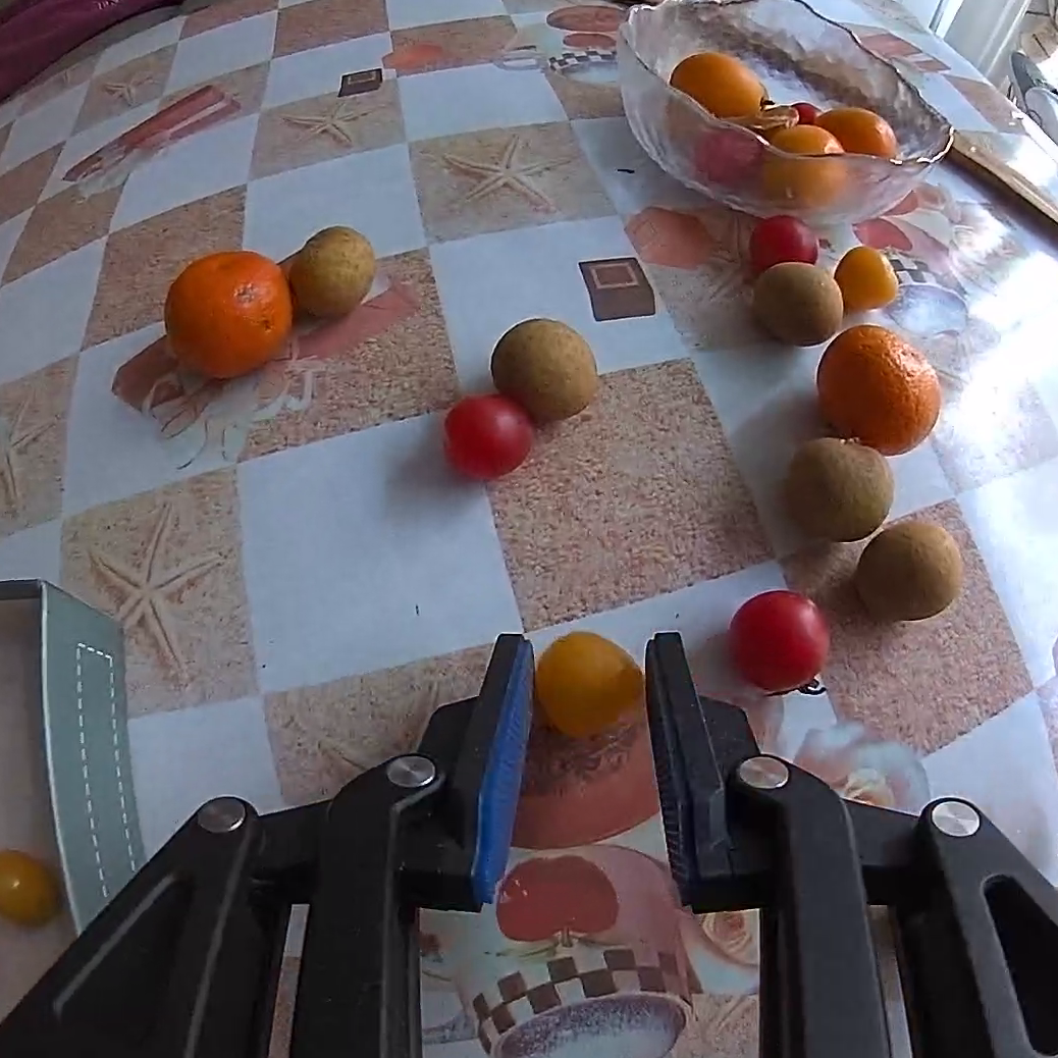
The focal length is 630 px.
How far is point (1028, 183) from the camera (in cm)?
24.3
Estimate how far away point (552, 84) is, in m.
0.237
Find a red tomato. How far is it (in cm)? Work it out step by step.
Location: (780, 633)
Edges: (734, 663), (823, 619)
Apparent size = sqrt((823 - 734)^2 + (663 - 619)^2) = 99 px
Real size ≈ 2.2 cm
Depth = focal length * real size / apparent size = 630 * 2.2 / 99 = 14.0 cm
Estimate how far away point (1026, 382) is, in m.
0.192
